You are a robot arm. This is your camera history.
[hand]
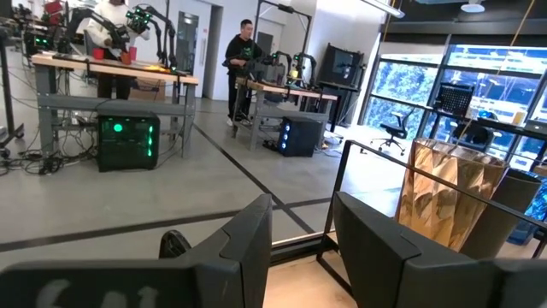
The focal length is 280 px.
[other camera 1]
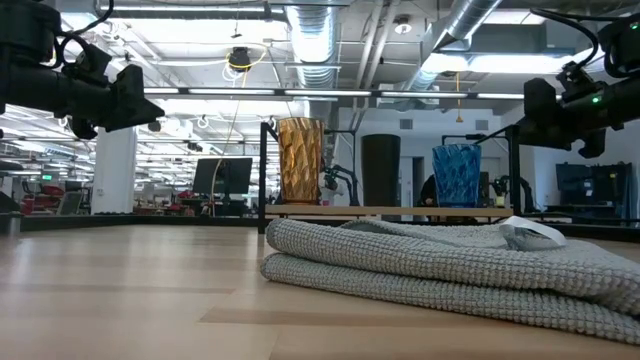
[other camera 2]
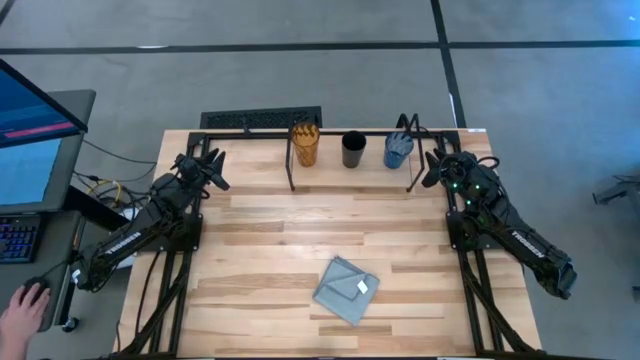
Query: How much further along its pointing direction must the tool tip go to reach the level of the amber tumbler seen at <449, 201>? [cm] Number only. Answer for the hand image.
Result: 13.1
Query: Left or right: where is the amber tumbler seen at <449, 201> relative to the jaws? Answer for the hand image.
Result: right
